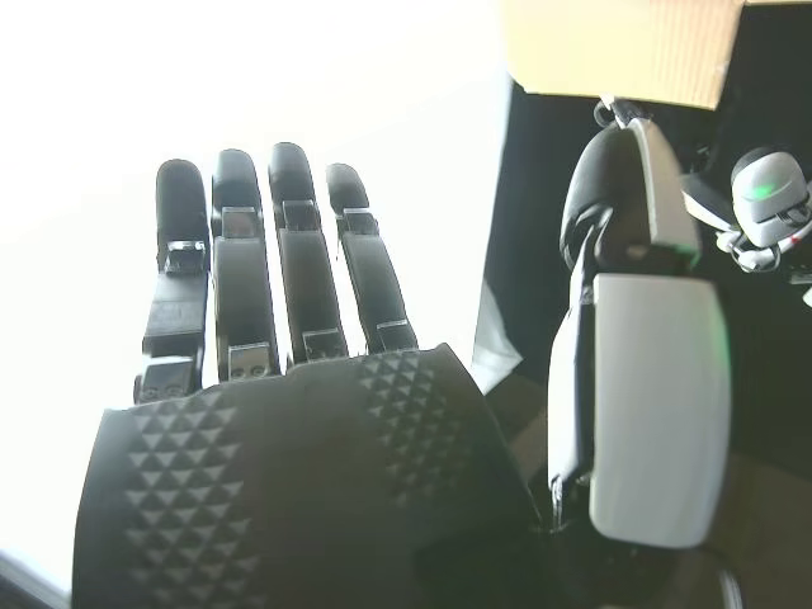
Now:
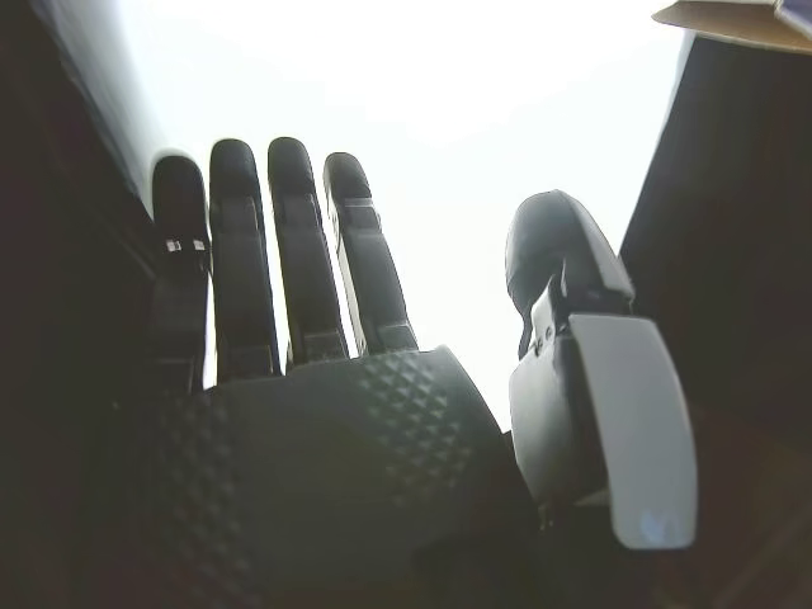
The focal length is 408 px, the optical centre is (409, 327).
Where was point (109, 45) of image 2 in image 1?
out of view
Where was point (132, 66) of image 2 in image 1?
out of view
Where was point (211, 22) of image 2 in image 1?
out of view
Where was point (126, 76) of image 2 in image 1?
out of view
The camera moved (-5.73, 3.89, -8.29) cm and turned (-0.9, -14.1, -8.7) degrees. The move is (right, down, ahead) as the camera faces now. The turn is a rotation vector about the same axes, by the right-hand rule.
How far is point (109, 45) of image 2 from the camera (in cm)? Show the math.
Match in image 1: out of view, so can't triangulate
Estimated depth ≈ 22.2 cm
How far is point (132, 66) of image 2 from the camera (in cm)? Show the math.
Match in image 1: out of view, so can't triangulate
Estimated depth ≈ 23.2 cm
